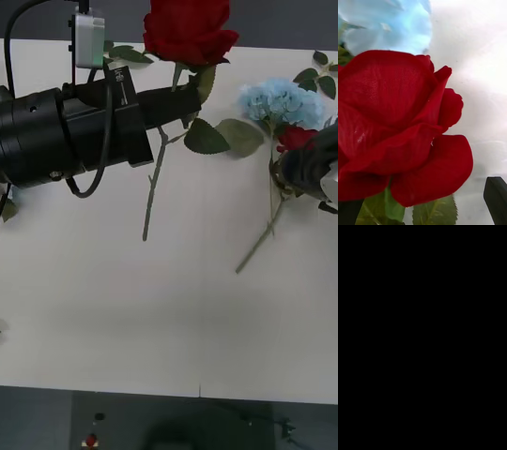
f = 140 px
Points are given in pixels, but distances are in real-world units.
From the spot at pixel (477, 149) to the spot at pixel (471, 141) it is 0.3in.
The depth at the spot at pixel (347, 89) is 2.8in.
The camera sees the spot at pixel (431, 185) at a depth of 3.0in.
The spot at pixel (469, 183) appears at a camera distance of 4.3in.
In this image, the depth of the spot at pixel (345, 121) is roughly 2.8in.
